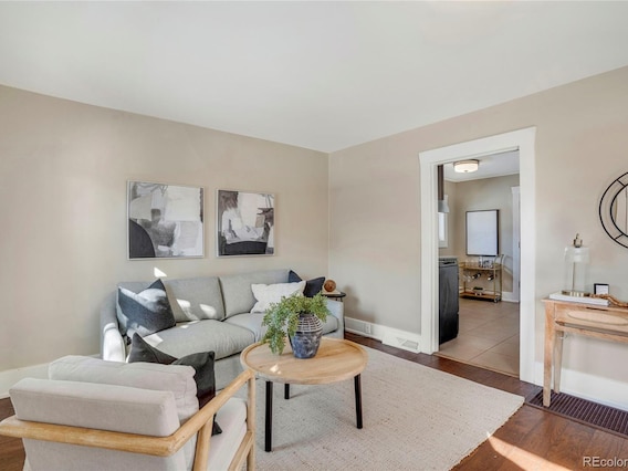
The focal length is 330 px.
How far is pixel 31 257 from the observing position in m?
2.68

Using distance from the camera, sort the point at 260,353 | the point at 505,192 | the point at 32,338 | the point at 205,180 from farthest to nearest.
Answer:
the point at 505,192 → the point at 205,180 → the point at 32,338 → the point at 260,353

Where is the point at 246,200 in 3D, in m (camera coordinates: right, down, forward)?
(-0.83, -0.42, 3.96)

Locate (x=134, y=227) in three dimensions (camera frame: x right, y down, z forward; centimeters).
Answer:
(-175, -8, 316)

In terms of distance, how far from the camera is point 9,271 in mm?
2592

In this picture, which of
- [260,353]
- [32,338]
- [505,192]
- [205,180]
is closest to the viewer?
[260,353]

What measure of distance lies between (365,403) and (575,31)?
2814 mm

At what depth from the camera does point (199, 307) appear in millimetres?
3136

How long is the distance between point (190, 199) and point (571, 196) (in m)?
3.48

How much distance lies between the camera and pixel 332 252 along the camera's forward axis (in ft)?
15.8

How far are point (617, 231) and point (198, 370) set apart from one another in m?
3.03

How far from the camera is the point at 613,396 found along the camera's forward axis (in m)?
2.56

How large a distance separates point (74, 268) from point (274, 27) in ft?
8.53

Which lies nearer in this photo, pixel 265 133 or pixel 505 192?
pixel 265 133

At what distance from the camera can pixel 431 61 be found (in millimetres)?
2386

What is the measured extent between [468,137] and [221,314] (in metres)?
3.03

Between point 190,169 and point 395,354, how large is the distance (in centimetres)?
299

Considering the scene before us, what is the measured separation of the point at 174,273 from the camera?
3.42 m

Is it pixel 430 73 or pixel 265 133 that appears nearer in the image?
pixel 430 73

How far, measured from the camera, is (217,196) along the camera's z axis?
3740mm

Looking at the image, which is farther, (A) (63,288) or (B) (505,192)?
(B) (505,192)

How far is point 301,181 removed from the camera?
4555 mm

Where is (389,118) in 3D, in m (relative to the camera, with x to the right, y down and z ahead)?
(0.79, -1.23, 3.53)
